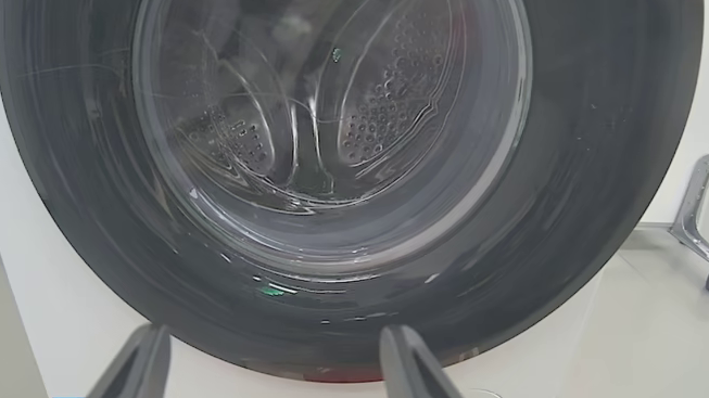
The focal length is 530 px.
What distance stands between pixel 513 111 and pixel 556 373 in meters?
0.32

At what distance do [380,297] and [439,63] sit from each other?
20.1 centimetres

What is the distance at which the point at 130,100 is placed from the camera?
41.3cm

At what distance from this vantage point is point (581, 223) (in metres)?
0.41

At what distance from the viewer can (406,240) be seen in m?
0.48

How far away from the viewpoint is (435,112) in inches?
18.81

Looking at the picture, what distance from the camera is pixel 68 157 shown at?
1.272 feet

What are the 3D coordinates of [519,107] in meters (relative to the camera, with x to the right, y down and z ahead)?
(0.123, -0.067, 0.430)

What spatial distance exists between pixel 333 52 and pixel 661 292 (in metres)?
0.93

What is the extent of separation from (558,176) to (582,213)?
1.25 inches

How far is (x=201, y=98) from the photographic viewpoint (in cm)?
44.6

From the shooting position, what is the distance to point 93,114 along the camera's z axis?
0.39 meters

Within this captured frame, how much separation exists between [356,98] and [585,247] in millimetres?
215

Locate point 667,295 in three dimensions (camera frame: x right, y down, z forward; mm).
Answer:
(593, 188, 1076)

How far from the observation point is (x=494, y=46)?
0.43 meters

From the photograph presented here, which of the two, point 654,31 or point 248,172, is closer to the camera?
point 654,31

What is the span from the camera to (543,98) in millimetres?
412

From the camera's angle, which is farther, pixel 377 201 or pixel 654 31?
pixel 377 201

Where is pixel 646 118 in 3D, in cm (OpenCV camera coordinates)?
(18.5, -5.0, 37.0)

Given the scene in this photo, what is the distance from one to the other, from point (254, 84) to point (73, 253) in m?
0.22
